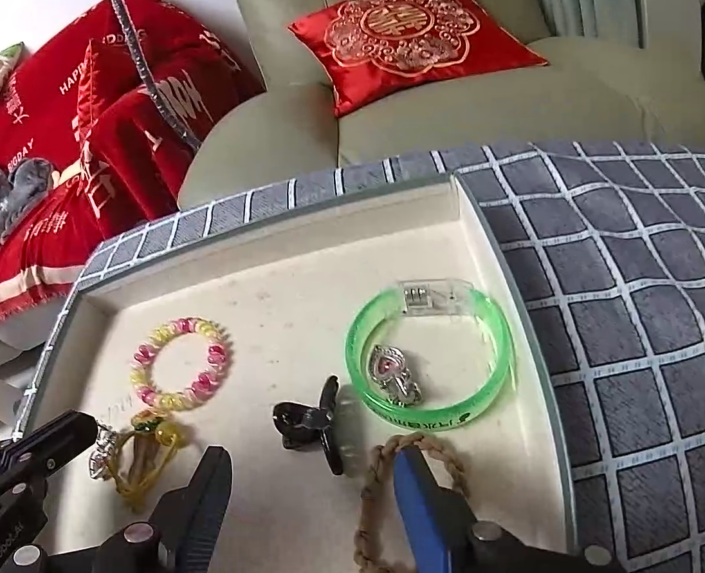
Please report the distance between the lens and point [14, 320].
about 90.6 centimetres
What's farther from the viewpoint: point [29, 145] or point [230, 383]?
point [29, 145]
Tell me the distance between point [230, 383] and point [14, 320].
about 121.3 centimetres
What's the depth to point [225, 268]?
about 25.6 centimetres
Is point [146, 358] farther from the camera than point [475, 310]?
yes
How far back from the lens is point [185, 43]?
about 103.1 centimetres
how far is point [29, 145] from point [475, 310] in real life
about 164.9 centimetres
